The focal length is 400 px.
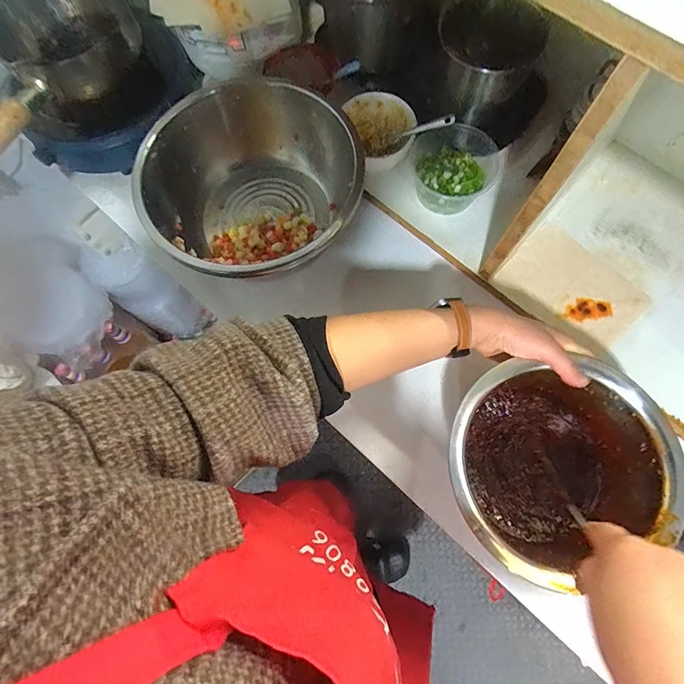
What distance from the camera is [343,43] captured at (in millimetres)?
609

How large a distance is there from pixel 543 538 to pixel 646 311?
313mm

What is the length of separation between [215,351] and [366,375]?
0.472 feet

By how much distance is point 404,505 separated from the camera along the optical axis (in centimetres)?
132.3

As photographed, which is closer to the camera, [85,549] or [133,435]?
[85,549]

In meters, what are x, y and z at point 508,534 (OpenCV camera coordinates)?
(0.177, 0.204, 0.427)

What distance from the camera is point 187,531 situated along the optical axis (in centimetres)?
23.2

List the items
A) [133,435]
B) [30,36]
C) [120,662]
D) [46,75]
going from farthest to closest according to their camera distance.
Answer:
[30,36] > [46,75] > [133,435] > [120,662]

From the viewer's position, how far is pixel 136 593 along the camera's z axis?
0.637ft

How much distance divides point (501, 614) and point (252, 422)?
136.5 centimetres

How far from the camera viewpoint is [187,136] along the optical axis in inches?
21.38

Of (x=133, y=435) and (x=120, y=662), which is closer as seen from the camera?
(x=120, y=662)

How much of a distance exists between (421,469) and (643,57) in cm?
41.4

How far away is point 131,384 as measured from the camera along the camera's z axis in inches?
9.95

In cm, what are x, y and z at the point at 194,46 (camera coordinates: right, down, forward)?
(-20.7, -41.3, 56.3)

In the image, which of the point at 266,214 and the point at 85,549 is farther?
the point at 266,214

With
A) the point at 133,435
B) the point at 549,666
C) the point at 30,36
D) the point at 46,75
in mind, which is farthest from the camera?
the point at 549,666

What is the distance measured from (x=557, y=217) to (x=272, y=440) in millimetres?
499

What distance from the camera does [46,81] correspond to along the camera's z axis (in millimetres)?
467

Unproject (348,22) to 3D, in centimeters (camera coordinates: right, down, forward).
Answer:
(0.9, -46.7, 59.0)

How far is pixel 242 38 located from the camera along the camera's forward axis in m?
0.52

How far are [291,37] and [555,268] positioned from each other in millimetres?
493

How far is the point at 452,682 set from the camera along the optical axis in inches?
48.52
